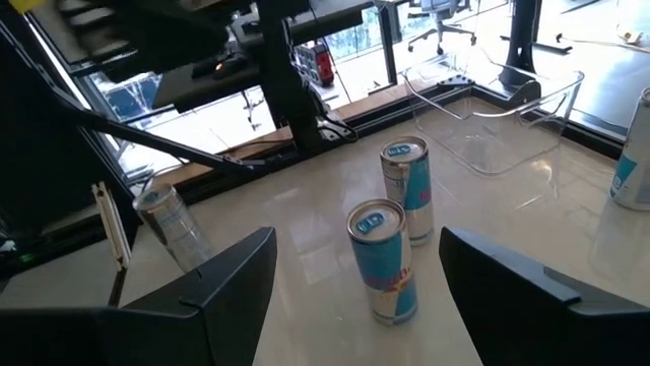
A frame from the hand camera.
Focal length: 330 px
An instruction says 'move ___ from the blue can at (378, 232) to reach the silver soda can at (631, 184)' in the camera's view. Which word would make it wrong, right or left?
1. right 2. left
-> 2. left
Would shifting the blue can at (378, 232) to the left, in the camera's view, reduce its clearance from the silver soda can at (631, 184)?
1. yes 2. no
-> 2. no
